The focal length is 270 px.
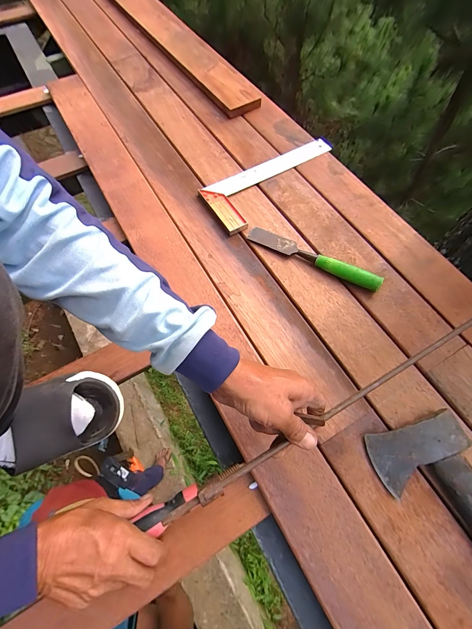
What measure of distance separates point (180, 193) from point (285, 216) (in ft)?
0.698

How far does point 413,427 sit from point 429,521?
10.2 cm

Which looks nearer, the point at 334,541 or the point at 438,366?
the point at 334,541

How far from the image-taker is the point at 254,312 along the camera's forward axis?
16.98 inches

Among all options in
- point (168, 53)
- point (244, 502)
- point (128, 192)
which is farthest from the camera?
point (168, 53)

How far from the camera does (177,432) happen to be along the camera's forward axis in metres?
2.523

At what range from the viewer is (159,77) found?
2.323ft

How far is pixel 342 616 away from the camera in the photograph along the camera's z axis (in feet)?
0.933

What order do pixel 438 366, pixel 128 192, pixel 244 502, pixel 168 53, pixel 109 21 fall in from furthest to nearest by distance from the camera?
pixel 109 21 → pixel 168 53 → pixel 128 192 → pixel 438 366 → pixel 244 502

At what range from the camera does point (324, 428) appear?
0.360 m

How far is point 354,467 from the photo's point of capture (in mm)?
343

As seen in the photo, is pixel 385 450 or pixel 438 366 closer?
pixel 385 450

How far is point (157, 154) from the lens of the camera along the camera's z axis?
0.595 meters

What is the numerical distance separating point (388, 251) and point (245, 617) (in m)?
2.398

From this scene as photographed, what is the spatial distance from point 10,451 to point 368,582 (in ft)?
1.468

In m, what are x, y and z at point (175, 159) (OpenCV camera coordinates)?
(-0.130, -0.334, 0.585)

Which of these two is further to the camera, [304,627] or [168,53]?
[168,53]

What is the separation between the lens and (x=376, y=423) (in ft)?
1.186

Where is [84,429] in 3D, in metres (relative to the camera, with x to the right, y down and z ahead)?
(-0.205, 0.156, 0.368)

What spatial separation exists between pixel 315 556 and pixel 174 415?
260.7cm

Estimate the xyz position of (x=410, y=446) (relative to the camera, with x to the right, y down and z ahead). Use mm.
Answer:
(214, 162, 335)

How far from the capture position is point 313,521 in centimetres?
31.9

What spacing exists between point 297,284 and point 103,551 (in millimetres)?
407
